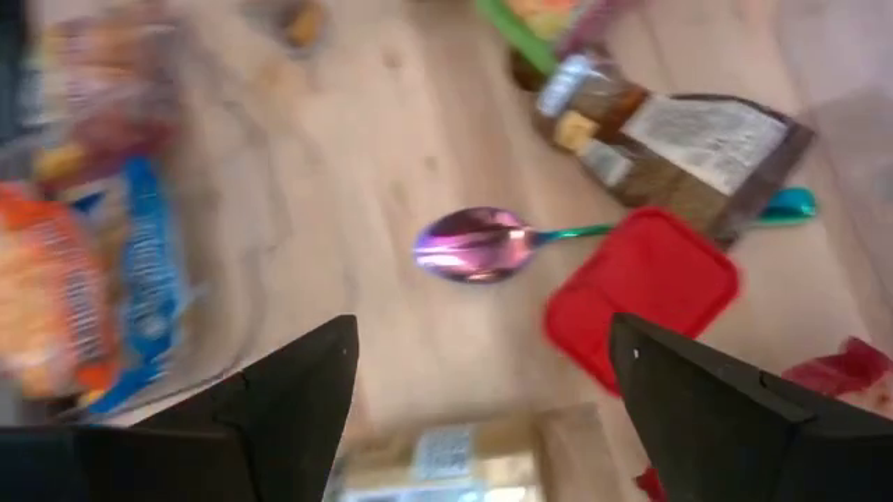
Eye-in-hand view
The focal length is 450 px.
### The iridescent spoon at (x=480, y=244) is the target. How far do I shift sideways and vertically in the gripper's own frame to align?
Right 0.006m; down 0.023m.

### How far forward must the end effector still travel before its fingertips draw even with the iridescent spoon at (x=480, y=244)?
Approximately 0.137m.

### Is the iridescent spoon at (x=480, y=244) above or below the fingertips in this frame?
Above.

